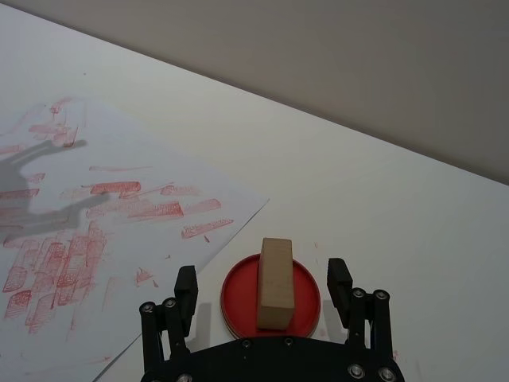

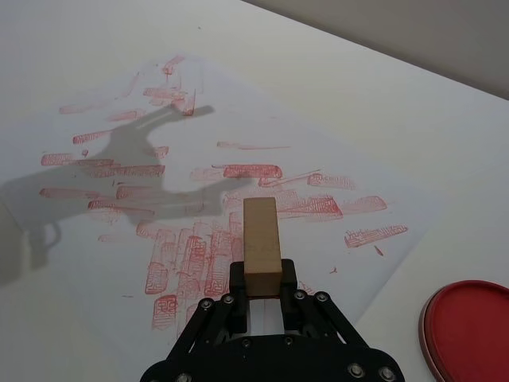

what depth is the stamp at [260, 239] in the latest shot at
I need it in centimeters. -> Depth: 16.0 cm.
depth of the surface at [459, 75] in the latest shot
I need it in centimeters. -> Estimated at 31.1 cm.
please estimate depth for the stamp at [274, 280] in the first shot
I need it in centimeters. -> The depth is 18.1 cm.
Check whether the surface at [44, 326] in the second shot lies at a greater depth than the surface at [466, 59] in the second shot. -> Nope
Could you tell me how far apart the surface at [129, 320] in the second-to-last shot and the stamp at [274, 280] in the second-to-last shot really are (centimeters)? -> approx 9.6 cm
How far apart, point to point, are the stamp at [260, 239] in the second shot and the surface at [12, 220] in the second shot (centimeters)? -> The distance is about 16.9 cm.
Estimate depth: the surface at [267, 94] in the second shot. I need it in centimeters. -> I'd say 28.5 cm.
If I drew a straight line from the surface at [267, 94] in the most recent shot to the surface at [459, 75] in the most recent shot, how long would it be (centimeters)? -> My estimate is 19.7 cm.
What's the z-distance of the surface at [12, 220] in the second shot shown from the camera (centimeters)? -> 20.4 cm or so.
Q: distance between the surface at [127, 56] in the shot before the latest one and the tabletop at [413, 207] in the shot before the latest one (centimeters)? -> Close to 42.8 cm.
